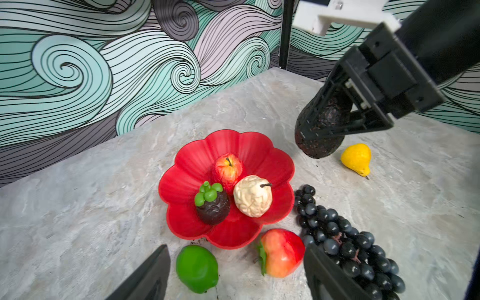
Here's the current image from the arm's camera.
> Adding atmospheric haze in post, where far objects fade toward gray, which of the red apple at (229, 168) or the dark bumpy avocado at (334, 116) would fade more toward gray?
the red apple
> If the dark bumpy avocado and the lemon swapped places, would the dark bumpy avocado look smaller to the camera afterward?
yes
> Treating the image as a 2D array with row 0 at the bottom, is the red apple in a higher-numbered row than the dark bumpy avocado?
no
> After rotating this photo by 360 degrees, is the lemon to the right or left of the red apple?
right
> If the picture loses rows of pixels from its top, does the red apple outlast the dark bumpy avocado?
yes
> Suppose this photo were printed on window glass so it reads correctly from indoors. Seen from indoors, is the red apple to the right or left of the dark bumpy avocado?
left
